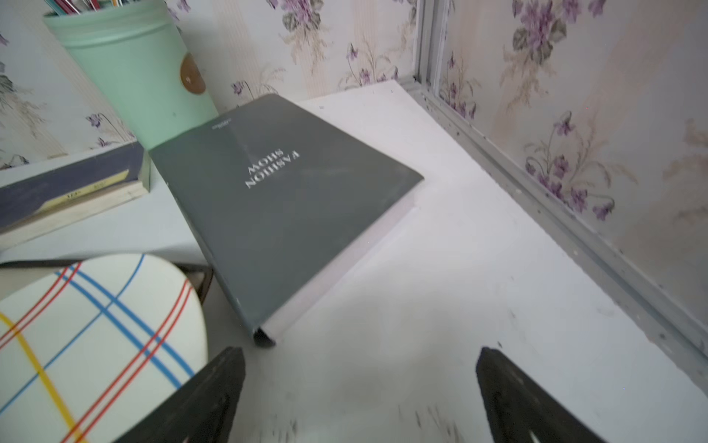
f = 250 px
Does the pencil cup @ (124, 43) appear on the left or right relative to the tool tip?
Looks like left.
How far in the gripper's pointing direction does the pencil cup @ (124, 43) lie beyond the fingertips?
22.7 cm from the fingertips.
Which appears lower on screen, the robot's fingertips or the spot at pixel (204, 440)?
In the photo, the spot at pixel (204, 440) appears lower than the robot's fingertips.
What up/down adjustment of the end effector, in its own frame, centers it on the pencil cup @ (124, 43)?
It's 12.4 cm up in the gripper's frame.
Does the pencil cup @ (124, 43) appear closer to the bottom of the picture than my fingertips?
No.
